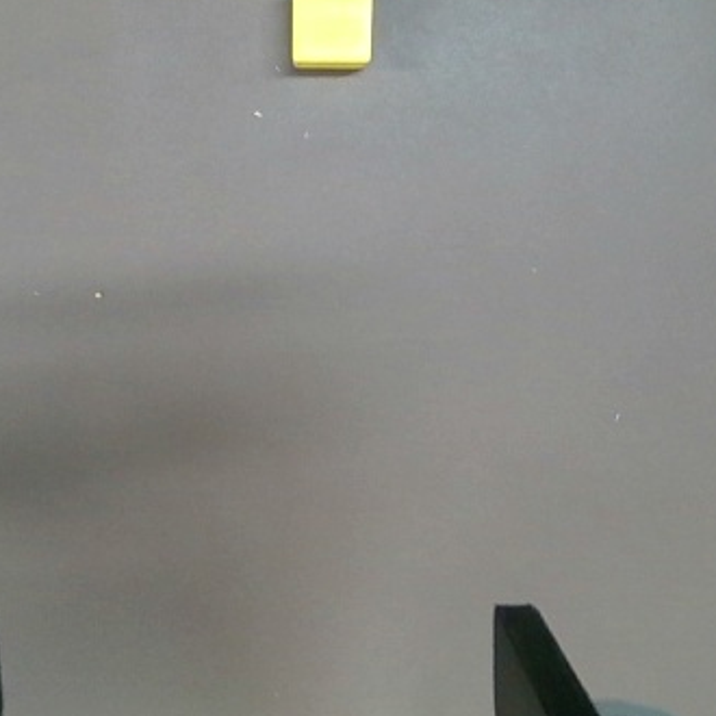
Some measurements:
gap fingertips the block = 436 mm
